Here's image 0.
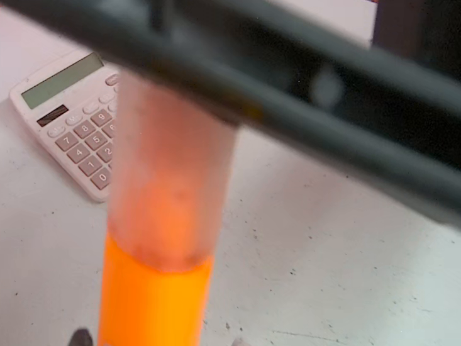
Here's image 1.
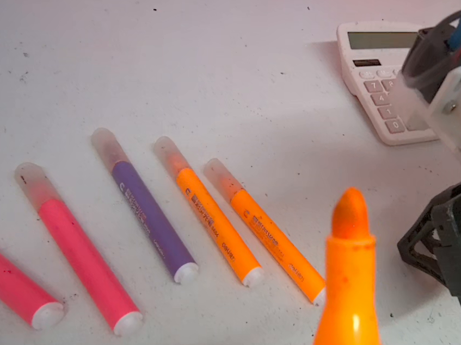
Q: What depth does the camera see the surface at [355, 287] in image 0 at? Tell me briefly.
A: Close to 14.3 inches.
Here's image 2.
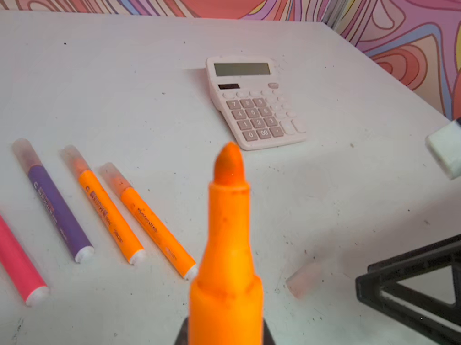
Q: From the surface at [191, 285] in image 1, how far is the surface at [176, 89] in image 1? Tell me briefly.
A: Looks like 7.4 inches.
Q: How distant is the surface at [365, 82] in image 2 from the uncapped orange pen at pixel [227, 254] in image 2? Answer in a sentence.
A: It comes to 26.2 inches.
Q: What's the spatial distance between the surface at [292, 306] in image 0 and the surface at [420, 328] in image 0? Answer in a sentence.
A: That's roughly 3.4 inches.
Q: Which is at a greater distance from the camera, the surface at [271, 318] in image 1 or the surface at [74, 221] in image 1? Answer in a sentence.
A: It's the surface at [74, 221] in image 1.
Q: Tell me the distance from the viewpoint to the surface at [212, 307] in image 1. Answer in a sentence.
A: I'd say 9.2 inches.
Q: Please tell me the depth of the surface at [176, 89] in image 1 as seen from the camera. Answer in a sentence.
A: The depth is 14.7 inches.
